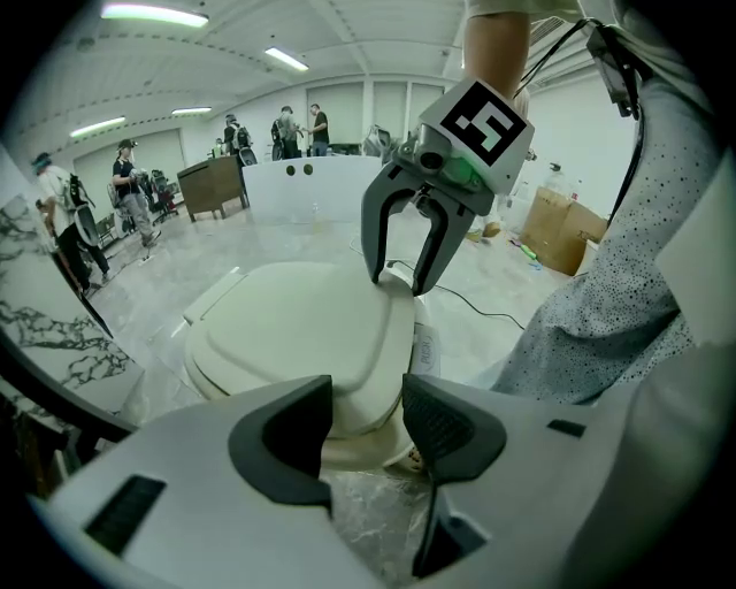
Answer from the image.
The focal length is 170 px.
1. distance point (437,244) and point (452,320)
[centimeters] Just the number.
66.7
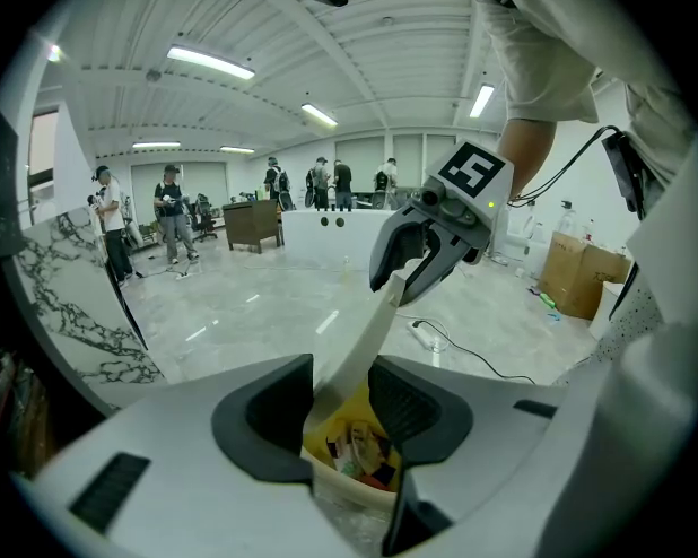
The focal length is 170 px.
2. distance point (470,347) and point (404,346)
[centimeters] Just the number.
38.0
